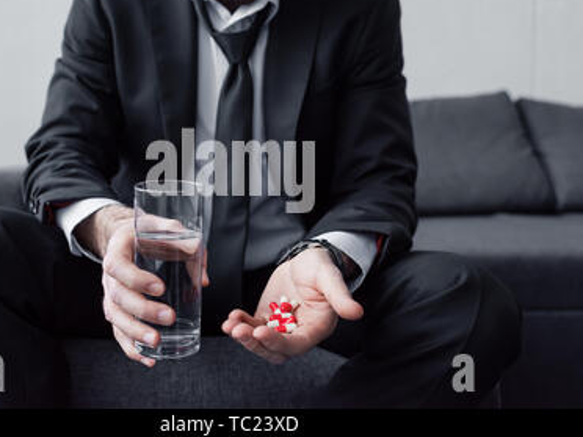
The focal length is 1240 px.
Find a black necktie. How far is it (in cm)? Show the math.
Location: (231, 205)
Opposite edges: (215, 331), (256, 14)
Apparent size = √((256 - 215)² + (331 - 14)²) = 320 px
True size ≈ 38.4 cm
Distance from the camera = focal length · true size / apparent size = 1240 · 38.4 / 320 = 148.8 cm
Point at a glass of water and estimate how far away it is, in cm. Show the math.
Location: (171, 259)
Opposite edges: (166, 180), (179, 357)
Apparent size = √((179 - 166)² + (357 - 180)²) = 177 px
True size ≈ 17.6 cm
Distance from the camera = focal length · true size / apparent size = 1240 · 17.6 / 177 = 123.3 cm
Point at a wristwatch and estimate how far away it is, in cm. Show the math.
Location: (334, 254)
Opposite edges: (292, 246), (359, 268)
Apparent size = √((359 - 292)² + (268 - 246)²) = 71 px
True size ≈ 7.8 cm
Distance from the camera = focal length · true size / apparent size = 1240 · 7.8 / 71 = 136.2 cm
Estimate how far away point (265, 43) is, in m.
1.544
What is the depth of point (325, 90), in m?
1.532
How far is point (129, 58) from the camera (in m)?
1.541
